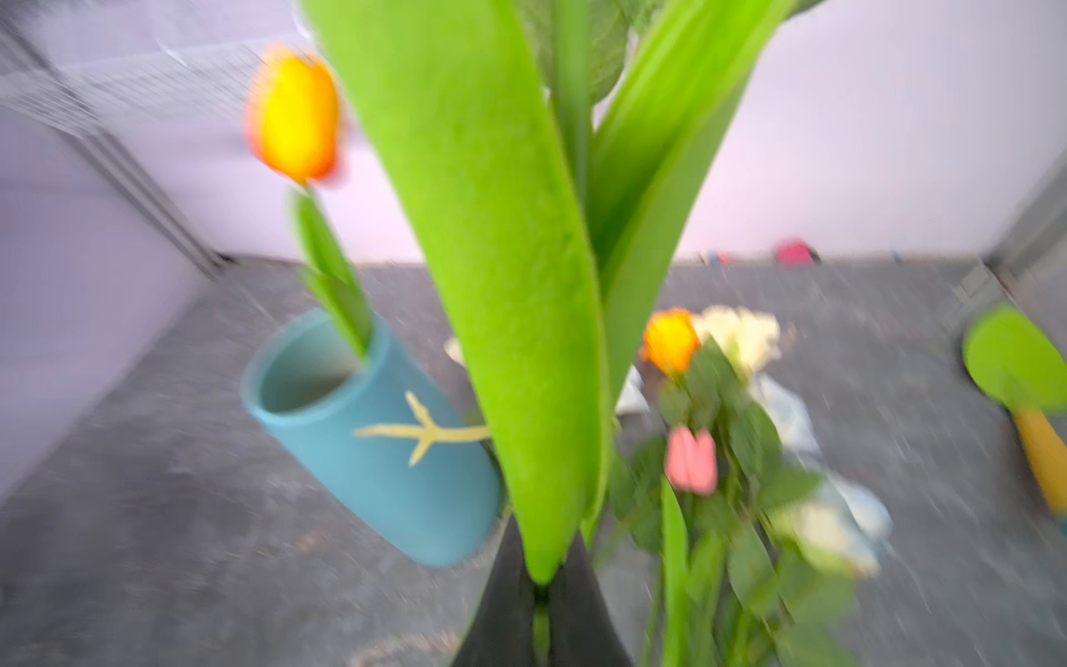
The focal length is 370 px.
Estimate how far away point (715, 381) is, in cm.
32.7
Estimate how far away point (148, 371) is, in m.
0.517
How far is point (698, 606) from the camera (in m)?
0.253
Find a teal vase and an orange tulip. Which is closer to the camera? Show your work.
Teal vase: pixel (398, 501), depth ≈ 22.2 cm
Orange tulip: pixel (294, 109), depth ≈ 14.7 cm
Compare the depths: 14.7 < 22.2
Closer: orange tulip
